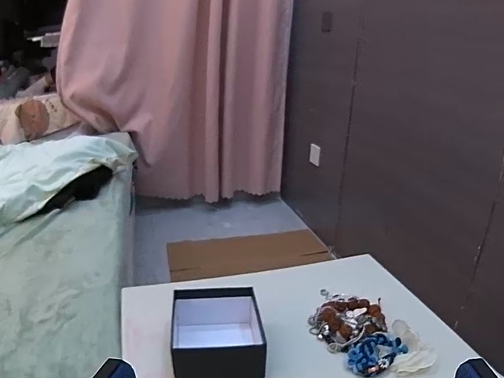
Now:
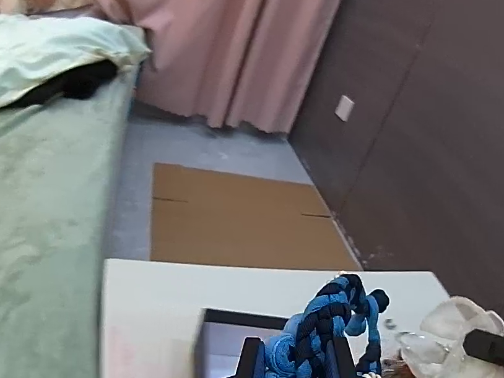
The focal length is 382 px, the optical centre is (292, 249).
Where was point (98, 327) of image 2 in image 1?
[120, 324]
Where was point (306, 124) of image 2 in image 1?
[291, 179]
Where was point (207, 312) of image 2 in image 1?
[175, 293]
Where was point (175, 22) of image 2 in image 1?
[154, 120]
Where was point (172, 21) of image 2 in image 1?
[151, 120]
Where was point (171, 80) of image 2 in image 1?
[164, 170]
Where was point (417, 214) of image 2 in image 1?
[390, 224]
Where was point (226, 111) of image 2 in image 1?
[219, 185]
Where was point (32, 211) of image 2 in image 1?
[70, 272]
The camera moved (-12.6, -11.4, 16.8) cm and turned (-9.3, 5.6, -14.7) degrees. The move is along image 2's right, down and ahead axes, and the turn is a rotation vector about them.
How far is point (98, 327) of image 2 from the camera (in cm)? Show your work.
Same point in image 1: (120, 324)
Lens distortion: too large to triangulate
Depth ≈ 30.7 cm
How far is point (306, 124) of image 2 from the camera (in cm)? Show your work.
Same point in image 1: (291, 179)
Lens distortion: too large to triangulate
Depth ≈ 176.6 cm
